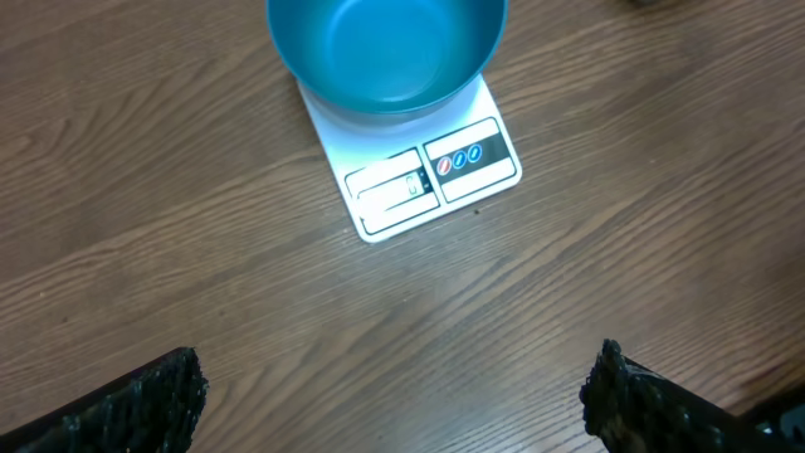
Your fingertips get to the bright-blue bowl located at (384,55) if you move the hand 1 inch left, 2 inches up and 12 inches forward.
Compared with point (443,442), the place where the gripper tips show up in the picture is higher.
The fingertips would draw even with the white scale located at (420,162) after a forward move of 11 inches.
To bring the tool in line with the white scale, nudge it right.
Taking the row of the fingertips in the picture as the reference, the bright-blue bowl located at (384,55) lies above it.
